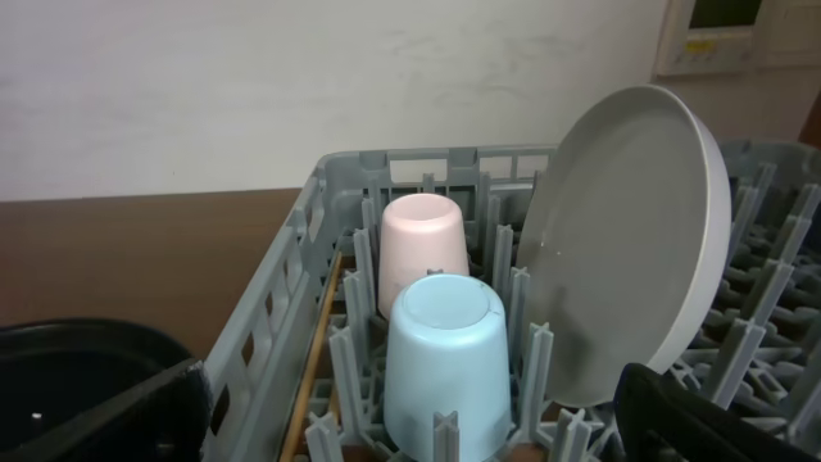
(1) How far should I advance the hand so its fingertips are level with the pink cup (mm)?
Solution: 183
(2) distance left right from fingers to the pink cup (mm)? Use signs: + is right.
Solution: 10
